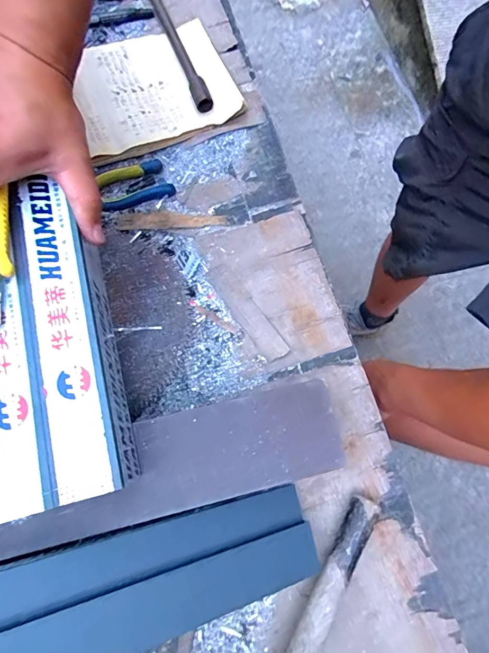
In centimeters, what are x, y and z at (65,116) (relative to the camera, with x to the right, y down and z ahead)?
(-13.7, -16.1, 29.0)

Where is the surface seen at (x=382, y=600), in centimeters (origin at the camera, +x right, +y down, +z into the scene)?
(13.4, 26.6, 39.1)

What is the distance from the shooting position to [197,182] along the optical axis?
19.99 inches

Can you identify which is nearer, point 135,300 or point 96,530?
point 96,530

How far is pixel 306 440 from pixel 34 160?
12.30 inches

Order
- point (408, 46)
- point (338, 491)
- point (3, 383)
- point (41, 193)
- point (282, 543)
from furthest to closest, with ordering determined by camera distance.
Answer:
1. point (408, 46)
2. point (338, 491)
3. point (282, 543)
4. point (41, 193)
5. point (3, 383)

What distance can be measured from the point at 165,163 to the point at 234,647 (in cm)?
55.1

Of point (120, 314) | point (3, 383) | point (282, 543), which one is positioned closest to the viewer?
point (3, 383)

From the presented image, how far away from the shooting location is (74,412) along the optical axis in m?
0.270

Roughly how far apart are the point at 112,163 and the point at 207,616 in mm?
497

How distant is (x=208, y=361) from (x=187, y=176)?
0.820 ft

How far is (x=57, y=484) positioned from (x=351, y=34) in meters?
1.898

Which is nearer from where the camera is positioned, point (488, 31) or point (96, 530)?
point (96, 530)

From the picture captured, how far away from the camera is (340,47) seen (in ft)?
4.999

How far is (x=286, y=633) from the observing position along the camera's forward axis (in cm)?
38.6

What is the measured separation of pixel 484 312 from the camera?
1.729 feet

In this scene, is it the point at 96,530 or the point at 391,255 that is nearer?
the point at 96,530

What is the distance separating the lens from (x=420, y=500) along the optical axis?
3.589ft

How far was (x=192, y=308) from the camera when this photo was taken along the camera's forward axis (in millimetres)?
464

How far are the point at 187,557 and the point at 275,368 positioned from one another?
20.6 cm

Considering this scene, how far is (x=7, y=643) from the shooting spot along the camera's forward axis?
0.834 ft

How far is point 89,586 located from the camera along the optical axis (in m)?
0.287

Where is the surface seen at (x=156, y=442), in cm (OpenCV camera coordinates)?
(-7.7, 10.0, 34.0)
